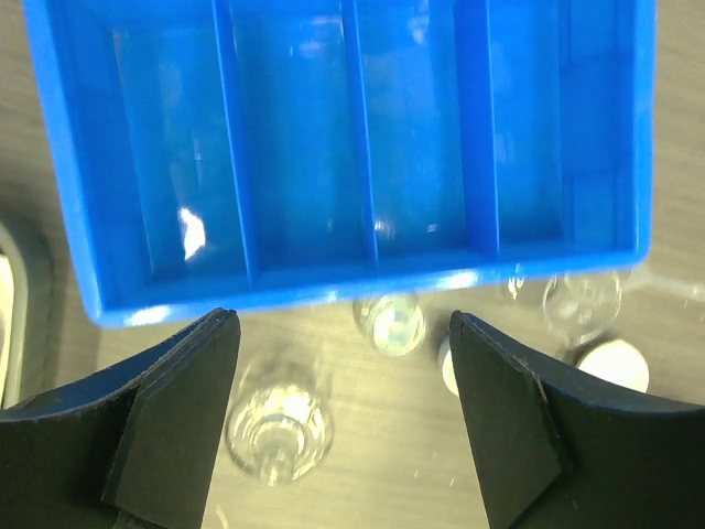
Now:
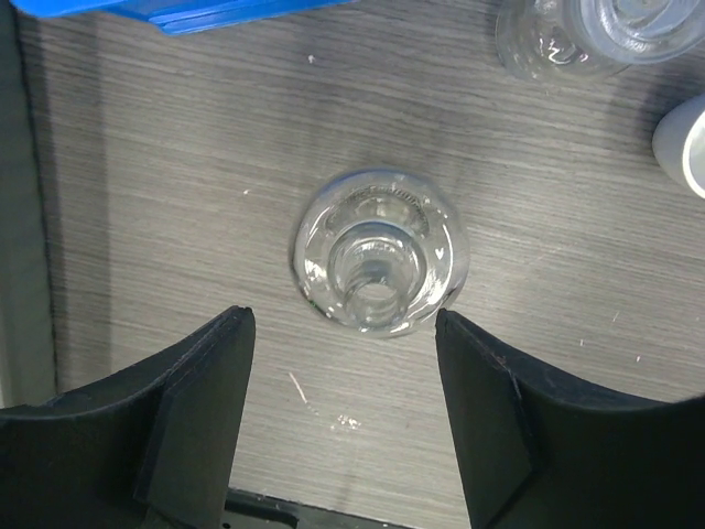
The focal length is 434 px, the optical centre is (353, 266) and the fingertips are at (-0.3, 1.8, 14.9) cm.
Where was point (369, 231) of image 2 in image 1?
[272, 421]
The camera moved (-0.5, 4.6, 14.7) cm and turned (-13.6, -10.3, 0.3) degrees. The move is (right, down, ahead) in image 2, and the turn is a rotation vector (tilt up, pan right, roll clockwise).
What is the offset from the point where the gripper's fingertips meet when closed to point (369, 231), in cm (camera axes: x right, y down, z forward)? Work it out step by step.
In image 1: (272, 421)
Lens distortion: small
With the camera's turn undone = (272, 421) rotated by (13.6, 10.3, -0.3) degrees = (354, 310)
Shift in y = 310 - 231 = 79 px
Pixels from centre = 310 - 266 = 44 px
Depth = (focal length · move down - pixels from centre · move ahead) / shift = (434 · 4.6 - 44 · 14.7) / 79 = (1996.4 - 646.8) / 79 = 1349.6 / 79 = 17.1 cm
Right of the camera = (x - centre x) · depth / focal length = (369 - 353) · 17.1 / 434 = 0.6 cm
Down from the camera = (y - centre y) · depth / focal length = (231 - 266) · 17.1 / 434 = -1.4 cm
From the fingertips = (right, down, depth) - fingertips = (0.6, -1.4, 17.1) - (-0.3, 1.8, 14.9) = (0.9, -3.2, 2.2) cm
Between the fingers? no
